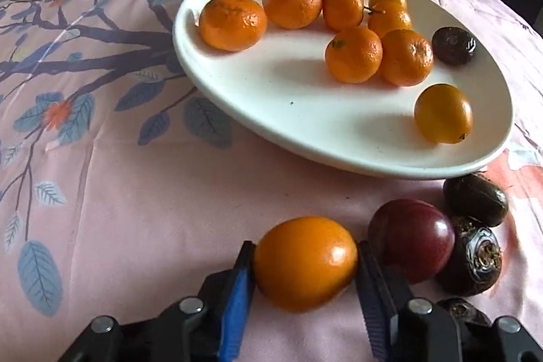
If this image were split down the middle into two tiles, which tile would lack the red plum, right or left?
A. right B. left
B. left
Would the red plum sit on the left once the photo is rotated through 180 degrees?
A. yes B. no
A. yes
